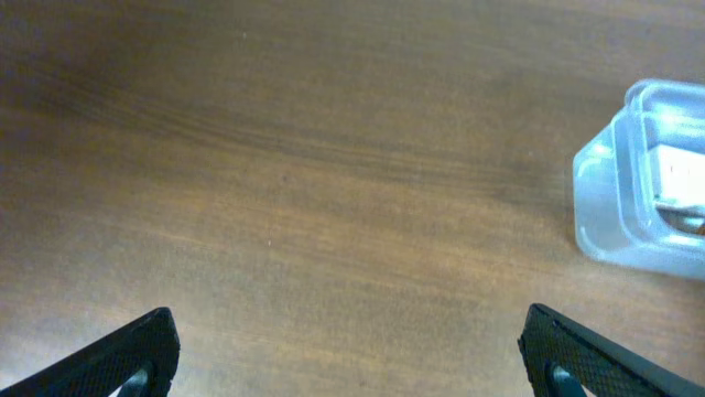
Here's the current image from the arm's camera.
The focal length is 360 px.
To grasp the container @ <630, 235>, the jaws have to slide right.
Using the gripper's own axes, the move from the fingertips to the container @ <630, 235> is 8.2 inches right, 2.7 inches down and 6.1 inches forward.
